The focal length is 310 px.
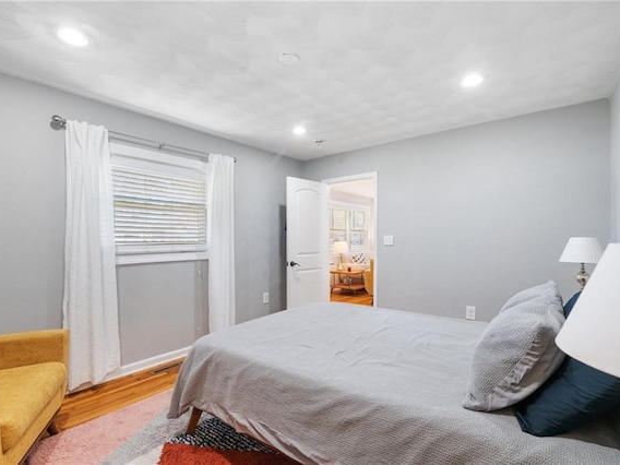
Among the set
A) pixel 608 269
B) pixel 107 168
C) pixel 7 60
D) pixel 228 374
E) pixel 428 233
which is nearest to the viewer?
pixel 608 269

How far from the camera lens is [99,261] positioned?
2505 mm

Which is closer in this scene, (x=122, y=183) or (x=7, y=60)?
(x=7, y=60)

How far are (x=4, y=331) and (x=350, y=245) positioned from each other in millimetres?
6656

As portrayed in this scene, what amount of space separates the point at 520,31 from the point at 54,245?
343 cm

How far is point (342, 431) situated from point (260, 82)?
7.40 ft

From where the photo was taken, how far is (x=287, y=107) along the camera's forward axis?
2.80 meters

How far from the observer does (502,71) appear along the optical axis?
87.4 inches

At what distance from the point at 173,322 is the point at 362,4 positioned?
10.1 feet

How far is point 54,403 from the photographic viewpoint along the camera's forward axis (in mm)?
1783

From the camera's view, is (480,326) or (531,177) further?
(531,177)

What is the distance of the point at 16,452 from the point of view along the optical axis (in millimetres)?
1384

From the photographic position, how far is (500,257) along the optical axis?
3.16m

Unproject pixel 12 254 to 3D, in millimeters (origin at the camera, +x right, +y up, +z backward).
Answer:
(-2134, -160, -2166)

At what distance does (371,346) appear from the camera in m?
1.80

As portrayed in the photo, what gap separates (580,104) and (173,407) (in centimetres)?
392

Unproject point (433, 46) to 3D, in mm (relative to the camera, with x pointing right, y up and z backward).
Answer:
(747, 1126, -1911)

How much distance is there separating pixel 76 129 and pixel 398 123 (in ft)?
9.54

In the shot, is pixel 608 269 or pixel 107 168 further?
pixel 107 168

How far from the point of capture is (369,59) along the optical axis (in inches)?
80.7

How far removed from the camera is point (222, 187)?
11.4ft

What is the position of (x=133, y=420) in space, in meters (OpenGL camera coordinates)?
(-1.19, -1.27, -2.06)

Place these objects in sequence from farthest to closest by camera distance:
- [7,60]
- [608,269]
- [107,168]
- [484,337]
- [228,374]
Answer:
1. [107,168]
2. [7,60]
3. [228,374]
4. [484,337]
5. [608,269]
